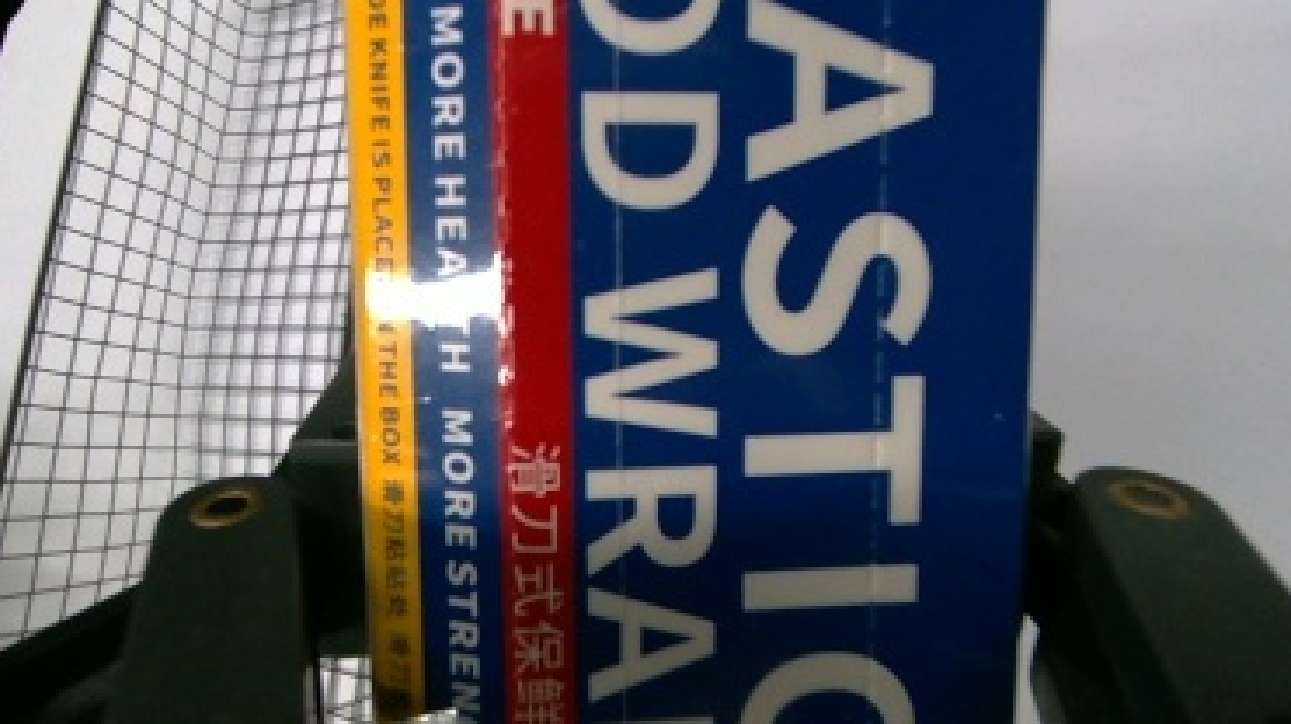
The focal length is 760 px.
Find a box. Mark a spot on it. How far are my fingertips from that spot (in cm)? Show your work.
Where the fingertips would meet: pixel (636, 350), depth ~ 11.2 cm
Box: pixel (697, 85), depth ~ 6.3 cm
Forward = object depth - fingertip depth = 6.3 - 11.2 = -4.9 cm
Right of the fingertips ~ 0.1 cm
Down from the fingertips ~ -2.5 cm
Total distance = sqrt(forward**2 + right**2 + down**2) = sqrt((-4.9)**2 + 0.1**2 + (-2.5)**2) = 5.5 cm
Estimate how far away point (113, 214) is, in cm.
37.6
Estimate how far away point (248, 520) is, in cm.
6.8
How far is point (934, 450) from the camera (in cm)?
6.7
